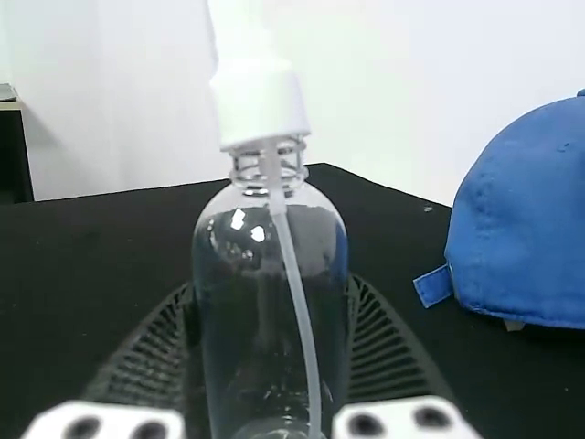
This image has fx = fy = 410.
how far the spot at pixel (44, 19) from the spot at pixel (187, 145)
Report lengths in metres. The distance is about 0.736 m.
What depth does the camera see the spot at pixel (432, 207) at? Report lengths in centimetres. About 38.7 cm from the camera.
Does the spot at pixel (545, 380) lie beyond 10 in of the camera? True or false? false
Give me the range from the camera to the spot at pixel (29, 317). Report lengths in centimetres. It's 21.3 cm away.
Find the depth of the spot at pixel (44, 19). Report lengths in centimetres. Estimated at 124.4 cm.
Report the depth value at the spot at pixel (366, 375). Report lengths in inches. 3.5 in or so.
